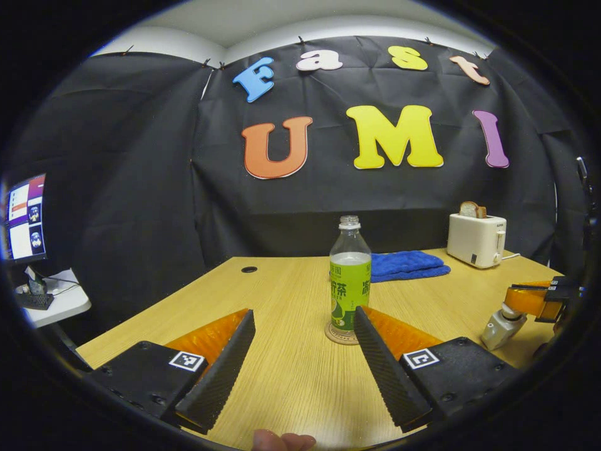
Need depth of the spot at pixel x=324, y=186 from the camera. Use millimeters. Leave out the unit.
630
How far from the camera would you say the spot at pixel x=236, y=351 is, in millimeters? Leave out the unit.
91
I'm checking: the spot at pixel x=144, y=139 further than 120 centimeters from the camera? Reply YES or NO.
NO
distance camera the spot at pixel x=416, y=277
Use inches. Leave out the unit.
15.7
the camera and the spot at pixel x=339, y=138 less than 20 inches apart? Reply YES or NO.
NO
